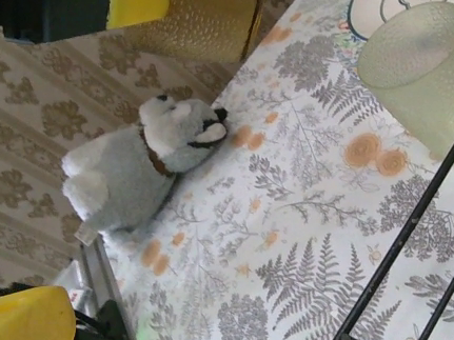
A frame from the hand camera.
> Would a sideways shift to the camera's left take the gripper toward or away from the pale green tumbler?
away from
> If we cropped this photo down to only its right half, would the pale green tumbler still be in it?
yes
